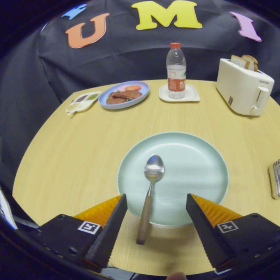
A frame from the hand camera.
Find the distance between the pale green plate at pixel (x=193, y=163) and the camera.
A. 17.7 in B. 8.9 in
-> B
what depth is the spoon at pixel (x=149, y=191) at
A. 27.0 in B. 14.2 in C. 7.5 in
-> C
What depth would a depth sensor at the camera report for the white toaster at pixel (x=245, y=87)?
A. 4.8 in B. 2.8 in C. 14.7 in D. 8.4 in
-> D
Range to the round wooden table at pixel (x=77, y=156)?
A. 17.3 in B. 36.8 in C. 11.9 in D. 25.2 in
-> C
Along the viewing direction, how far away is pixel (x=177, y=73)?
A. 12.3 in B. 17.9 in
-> A
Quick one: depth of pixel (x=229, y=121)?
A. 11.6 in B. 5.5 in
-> A
